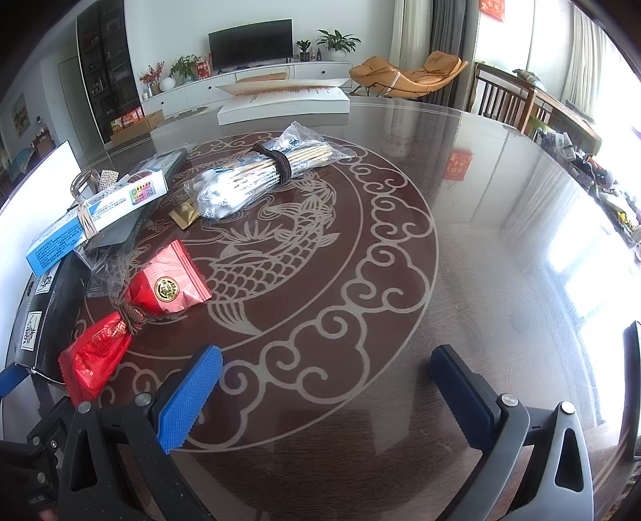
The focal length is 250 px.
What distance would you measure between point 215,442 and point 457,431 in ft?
0.380

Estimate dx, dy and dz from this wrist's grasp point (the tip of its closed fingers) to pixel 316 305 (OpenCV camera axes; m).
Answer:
(-0.005, -0.020, 0.004)

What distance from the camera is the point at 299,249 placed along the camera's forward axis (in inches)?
6.14

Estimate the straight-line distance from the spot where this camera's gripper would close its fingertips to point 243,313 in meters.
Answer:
0.048

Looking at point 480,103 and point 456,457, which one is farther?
point 480,103

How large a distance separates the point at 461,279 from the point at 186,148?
0.317 meters

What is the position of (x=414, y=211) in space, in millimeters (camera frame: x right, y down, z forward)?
(71, -50, 180)

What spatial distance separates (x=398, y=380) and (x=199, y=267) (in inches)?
5.36

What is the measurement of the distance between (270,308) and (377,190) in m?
0.132

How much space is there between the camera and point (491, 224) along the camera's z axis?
176 millimetres

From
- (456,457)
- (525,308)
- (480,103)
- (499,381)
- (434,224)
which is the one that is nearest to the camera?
(456,457)

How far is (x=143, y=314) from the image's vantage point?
0.109 metres

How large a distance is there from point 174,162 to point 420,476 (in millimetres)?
335

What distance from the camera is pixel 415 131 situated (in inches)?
11.32

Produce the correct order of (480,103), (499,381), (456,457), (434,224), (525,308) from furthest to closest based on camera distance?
(480,103) > (434,224) > (525,308) > (499,381) > (456,457)

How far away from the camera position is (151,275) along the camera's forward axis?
0.111 m

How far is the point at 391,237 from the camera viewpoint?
163 mm

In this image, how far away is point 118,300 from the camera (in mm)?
132

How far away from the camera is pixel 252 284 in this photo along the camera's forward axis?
14.1cm

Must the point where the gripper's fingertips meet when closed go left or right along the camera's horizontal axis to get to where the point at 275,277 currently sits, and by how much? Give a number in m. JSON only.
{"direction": "left", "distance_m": 0.029}

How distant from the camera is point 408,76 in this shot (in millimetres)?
1457

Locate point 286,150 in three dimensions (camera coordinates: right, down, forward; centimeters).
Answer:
(-3.1, -10.3, 18.4)

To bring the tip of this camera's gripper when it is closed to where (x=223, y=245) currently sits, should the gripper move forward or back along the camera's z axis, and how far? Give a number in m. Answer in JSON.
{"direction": "forward", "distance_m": 0.030}

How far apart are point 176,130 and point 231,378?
44.5 cm

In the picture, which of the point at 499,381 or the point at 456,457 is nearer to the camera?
the point at 456,457

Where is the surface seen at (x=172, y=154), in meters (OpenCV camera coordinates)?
(-0.183, -0.147, 0.232)

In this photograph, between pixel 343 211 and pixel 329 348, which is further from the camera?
pixel 343 211
